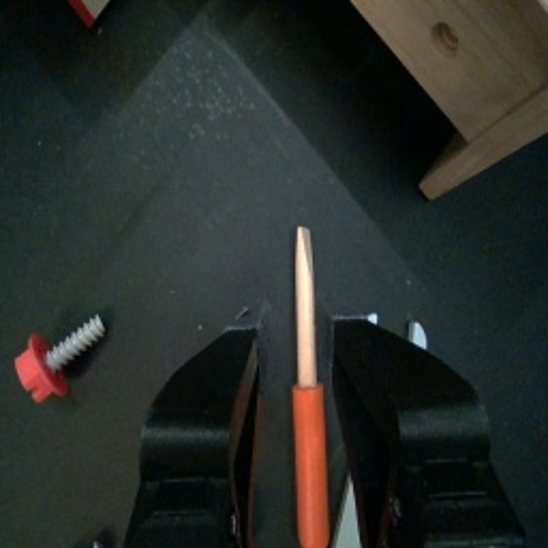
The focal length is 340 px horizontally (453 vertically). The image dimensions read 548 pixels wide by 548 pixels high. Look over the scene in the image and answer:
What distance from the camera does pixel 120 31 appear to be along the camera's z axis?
9.26 inches

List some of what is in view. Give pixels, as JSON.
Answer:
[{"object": "screwdriver", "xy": [305, 322]}, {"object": "black table", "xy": [172, 172]}, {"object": "red-headed bolt", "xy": [54, 354]}]

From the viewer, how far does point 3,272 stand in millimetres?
221
